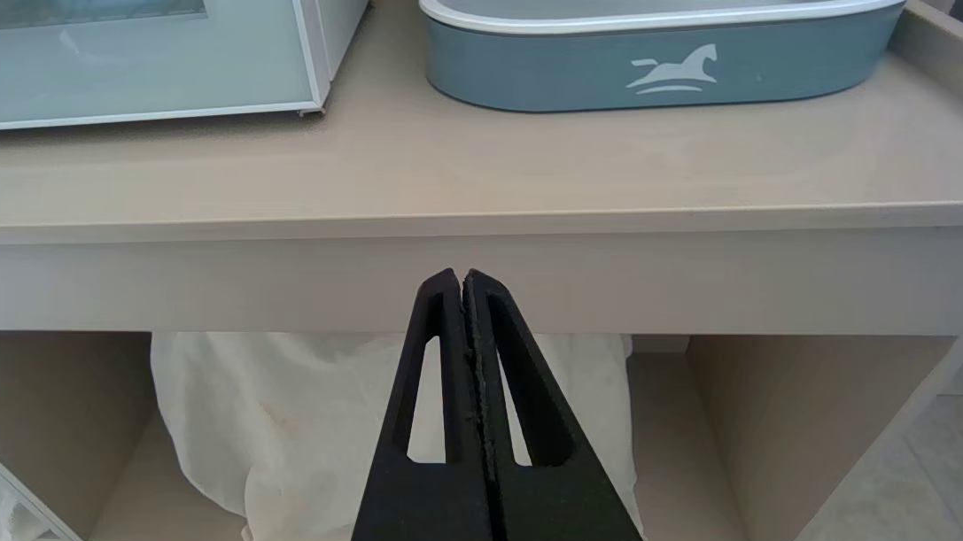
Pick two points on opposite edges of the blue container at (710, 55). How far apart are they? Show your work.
Real span: about 30.3 cm
Opposite edges: (430, 55), (881, 55)
Apparent span = 881 - 430 = 451 px
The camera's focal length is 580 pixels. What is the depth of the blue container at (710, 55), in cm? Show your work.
Depth = focal length * real span / apparent span = 580 * 30.3 / 451 = 39.0 cm
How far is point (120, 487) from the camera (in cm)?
78.1
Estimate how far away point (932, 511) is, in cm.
103.9
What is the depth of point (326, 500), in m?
0.677
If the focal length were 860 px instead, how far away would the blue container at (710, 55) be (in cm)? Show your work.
Depth = focal length * real span / apparent span = 860 * 30.3 / 451 = 57.8 cm
